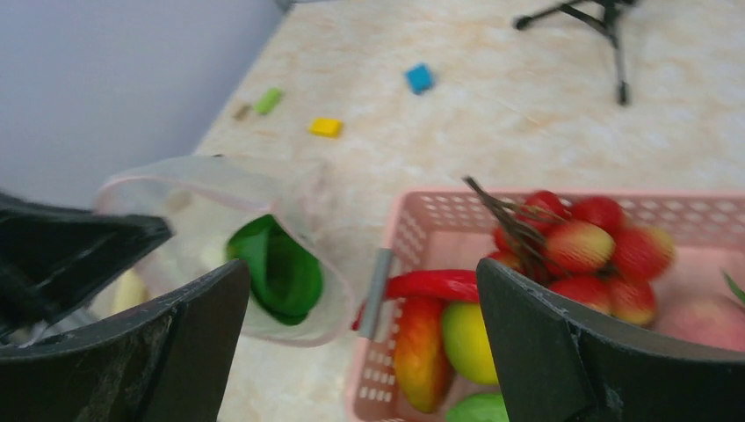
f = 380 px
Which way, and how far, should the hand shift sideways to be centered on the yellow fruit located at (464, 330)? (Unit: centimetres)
right 7.5
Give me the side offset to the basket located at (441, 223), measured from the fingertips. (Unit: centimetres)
right 7.7
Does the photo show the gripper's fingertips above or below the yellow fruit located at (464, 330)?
above
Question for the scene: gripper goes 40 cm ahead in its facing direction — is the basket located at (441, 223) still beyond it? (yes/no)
no
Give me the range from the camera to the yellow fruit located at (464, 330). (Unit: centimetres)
29.6
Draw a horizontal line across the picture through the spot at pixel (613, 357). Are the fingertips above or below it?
above
